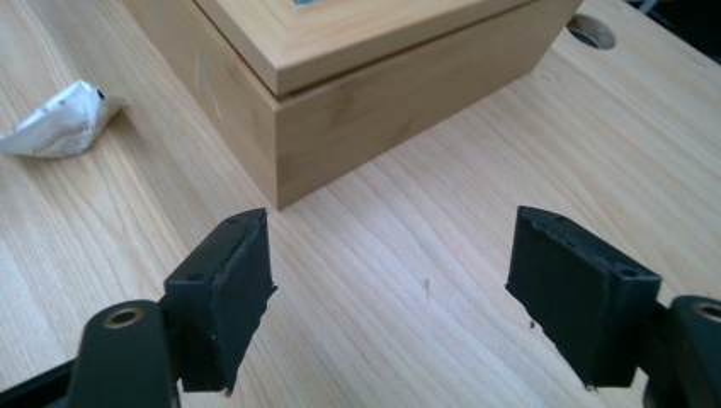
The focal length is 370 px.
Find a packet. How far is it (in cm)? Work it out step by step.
Pixel: (60, 119)
Endpoints: (45, 103), (82, 151)
Size in the image = √((82 - 45)² + (151 - 103)²) = 61 px
Real size ≈ 2.6 cm
Depth = focal length · real size / size in the image = 370 · 2.6 / 61 = 15.8 cm
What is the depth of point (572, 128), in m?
0.262
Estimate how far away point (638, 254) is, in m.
0.218
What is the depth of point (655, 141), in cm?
27.2
